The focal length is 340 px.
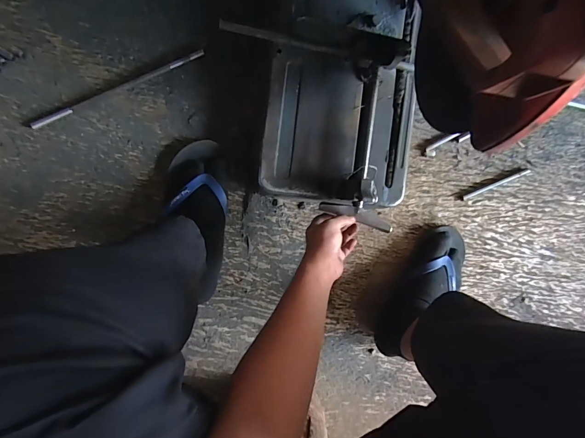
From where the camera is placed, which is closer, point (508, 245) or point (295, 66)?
point (295, 66)

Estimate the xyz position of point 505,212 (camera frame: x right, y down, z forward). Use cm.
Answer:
(43.2, -1.3, 69.0)

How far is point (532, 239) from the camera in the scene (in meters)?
0.704

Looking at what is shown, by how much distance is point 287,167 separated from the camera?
55.9cm

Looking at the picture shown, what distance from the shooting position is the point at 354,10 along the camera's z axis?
0.557 metres

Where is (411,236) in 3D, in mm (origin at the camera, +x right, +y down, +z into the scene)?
(233, 35, 665)

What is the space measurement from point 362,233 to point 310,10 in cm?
39.4

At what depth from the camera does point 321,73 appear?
55.4cm

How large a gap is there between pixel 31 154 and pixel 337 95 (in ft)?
1.672

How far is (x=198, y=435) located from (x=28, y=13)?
2.197 ft

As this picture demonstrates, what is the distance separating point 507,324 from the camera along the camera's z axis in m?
0.396

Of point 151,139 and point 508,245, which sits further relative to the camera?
point 508,245

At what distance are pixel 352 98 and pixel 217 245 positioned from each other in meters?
0.327

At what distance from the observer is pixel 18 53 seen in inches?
21.08

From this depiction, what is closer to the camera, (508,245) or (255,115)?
(255,115)

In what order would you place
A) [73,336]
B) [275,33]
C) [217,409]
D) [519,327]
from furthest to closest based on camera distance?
[275,33], [519,327], [217,409], [73,336]

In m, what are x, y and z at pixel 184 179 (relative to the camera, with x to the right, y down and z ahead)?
(-0.180, -0.067, 0.568)

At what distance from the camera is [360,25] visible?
550mm

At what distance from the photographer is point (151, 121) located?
0.581m

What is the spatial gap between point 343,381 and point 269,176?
0.426m

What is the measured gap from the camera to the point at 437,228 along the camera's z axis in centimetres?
65.4

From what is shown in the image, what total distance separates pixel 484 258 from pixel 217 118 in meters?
0.588

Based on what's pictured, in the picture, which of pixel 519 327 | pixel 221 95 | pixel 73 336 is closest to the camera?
pixel 73 336
